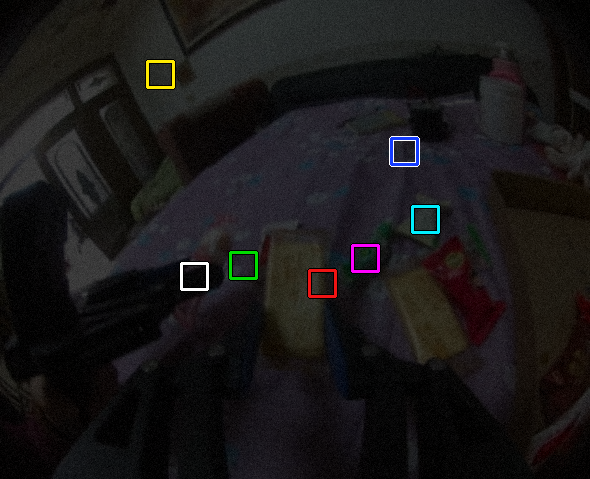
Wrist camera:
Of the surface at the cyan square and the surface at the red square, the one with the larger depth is the surface at the cyan square.
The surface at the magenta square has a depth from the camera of 0.160 meters.
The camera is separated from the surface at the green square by 0.221 meters.
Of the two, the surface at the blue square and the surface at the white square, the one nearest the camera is the surface at the white square.
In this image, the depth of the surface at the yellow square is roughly 1.749 meters.
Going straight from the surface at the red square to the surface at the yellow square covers 3.092 meters.
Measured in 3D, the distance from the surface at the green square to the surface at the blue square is 0.258 meters.
